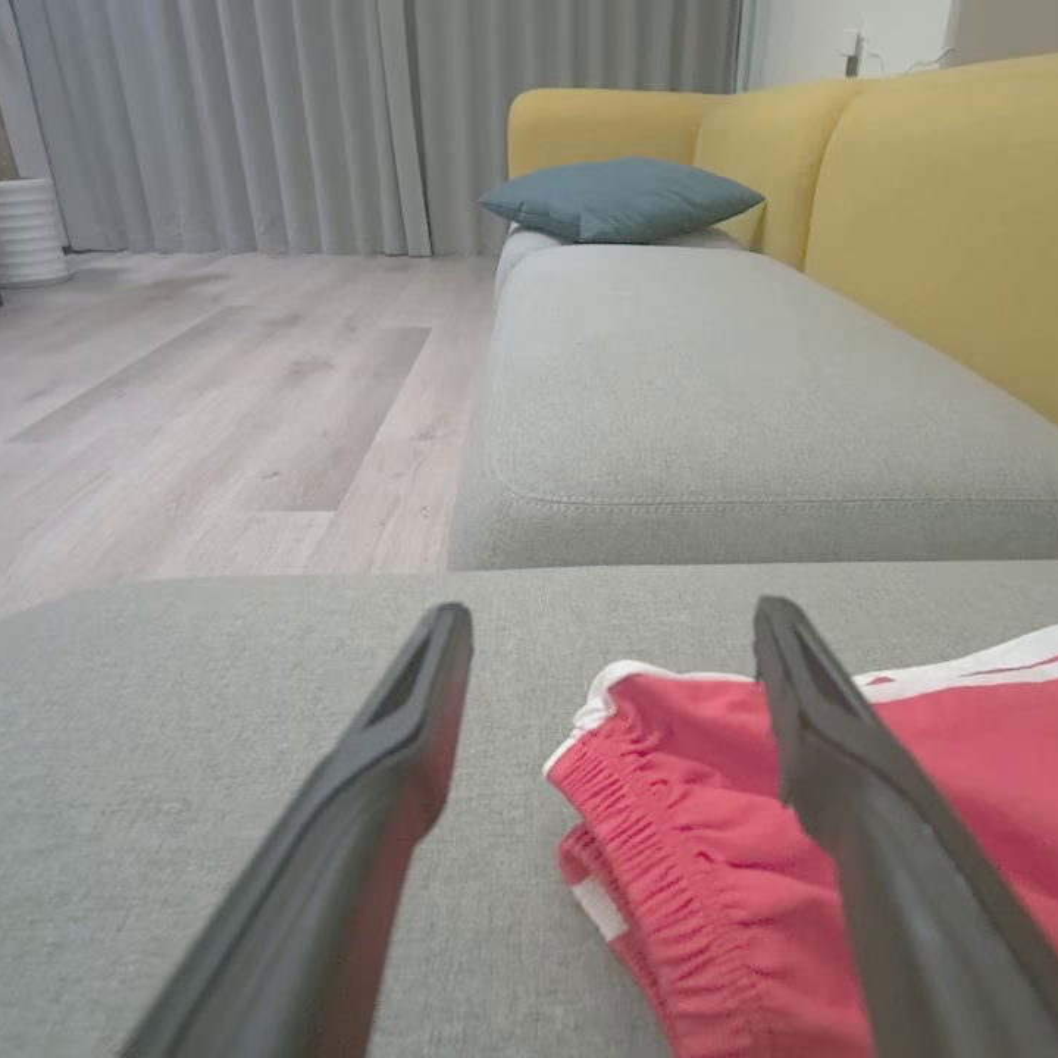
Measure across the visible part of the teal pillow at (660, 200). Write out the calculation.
Real size ≈ 64.8 cm
Edges: (481, 200), (761, 200)
Size in the image = 761 - 481 = 280 px
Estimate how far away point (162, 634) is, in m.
0.322
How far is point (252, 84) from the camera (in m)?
2.972
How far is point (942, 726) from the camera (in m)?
0.231
